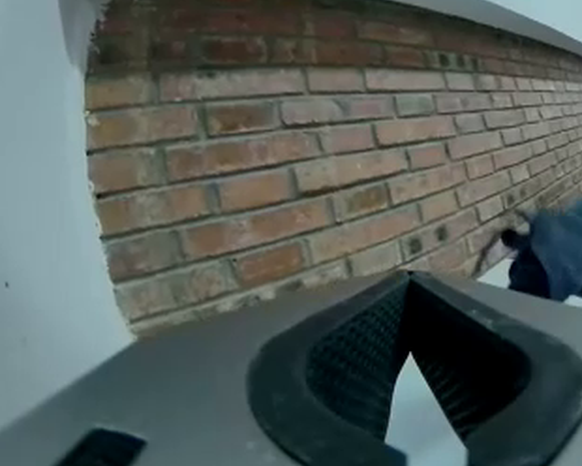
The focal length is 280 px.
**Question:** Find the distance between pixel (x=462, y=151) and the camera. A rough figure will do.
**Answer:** It's about 57cm away.

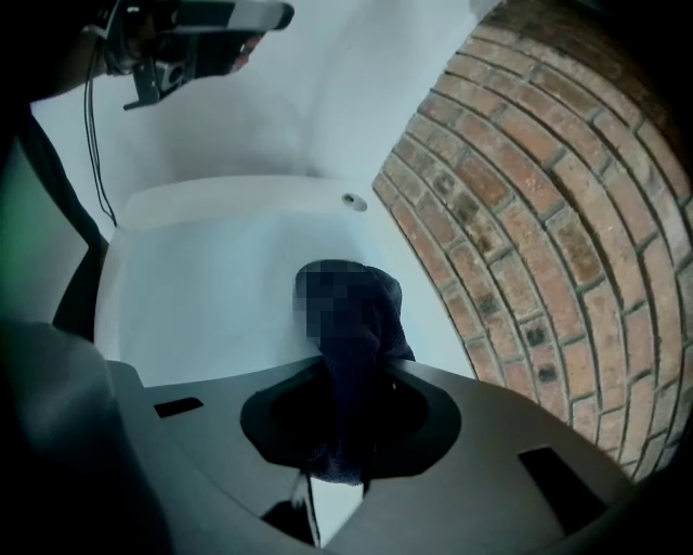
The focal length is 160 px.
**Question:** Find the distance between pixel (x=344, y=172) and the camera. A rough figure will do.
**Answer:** It's about 39cm away.

